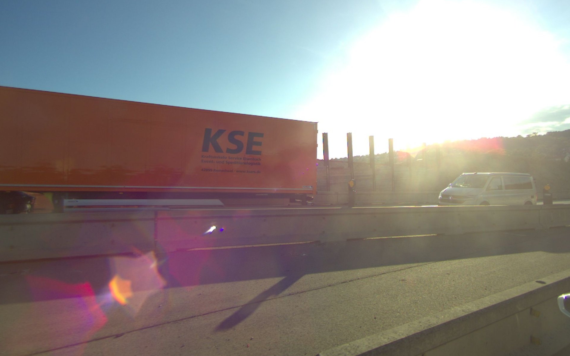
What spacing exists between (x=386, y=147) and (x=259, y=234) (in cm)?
2828

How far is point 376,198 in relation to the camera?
20.1 meters

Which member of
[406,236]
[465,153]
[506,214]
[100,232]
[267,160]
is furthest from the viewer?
[465,153]

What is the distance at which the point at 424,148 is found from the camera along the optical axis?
35514 millimetres

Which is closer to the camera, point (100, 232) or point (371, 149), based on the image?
point (100, 232)

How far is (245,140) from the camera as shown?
11912mm

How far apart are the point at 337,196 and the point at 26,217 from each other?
52.7ft

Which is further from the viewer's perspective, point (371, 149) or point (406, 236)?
point (371, 149)

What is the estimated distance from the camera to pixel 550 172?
43500 millimetres

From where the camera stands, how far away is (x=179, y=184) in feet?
36.6

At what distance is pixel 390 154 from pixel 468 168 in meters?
9.55

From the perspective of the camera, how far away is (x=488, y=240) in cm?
742

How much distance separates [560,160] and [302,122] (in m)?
70.6

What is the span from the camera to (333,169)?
13483 millimetres

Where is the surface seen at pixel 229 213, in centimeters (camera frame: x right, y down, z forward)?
(-121, 75, 644)

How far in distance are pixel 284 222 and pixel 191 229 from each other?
206 cm

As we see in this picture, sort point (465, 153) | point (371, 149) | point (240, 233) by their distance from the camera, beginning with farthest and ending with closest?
1. point (465, 153)
2. point (371, 149)
3. point (240, 233)

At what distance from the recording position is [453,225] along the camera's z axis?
28.6 feet

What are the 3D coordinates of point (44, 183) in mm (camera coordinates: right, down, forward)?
(-7657, 165, 9440)

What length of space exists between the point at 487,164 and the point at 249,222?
39610 millimetres

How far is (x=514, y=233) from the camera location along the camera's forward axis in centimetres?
859

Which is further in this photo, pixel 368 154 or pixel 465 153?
pixel 465 153

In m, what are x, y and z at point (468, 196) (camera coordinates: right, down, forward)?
(8.33, 0.79, 13.25)
